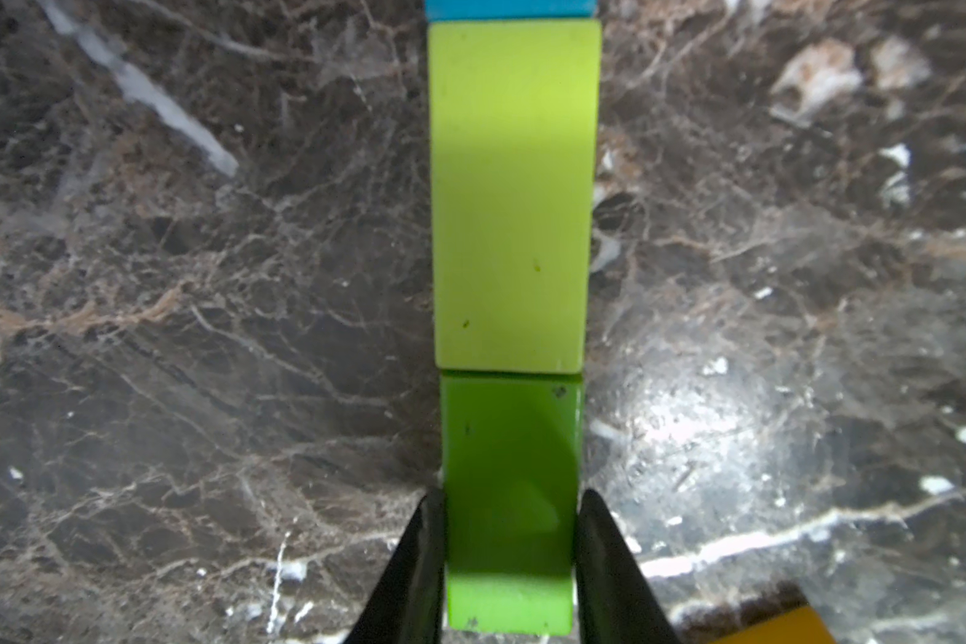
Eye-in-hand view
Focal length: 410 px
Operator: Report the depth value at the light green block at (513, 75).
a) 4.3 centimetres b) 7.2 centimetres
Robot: b)
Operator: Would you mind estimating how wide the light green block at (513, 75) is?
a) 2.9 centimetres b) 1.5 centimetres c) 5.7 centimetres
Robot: a)
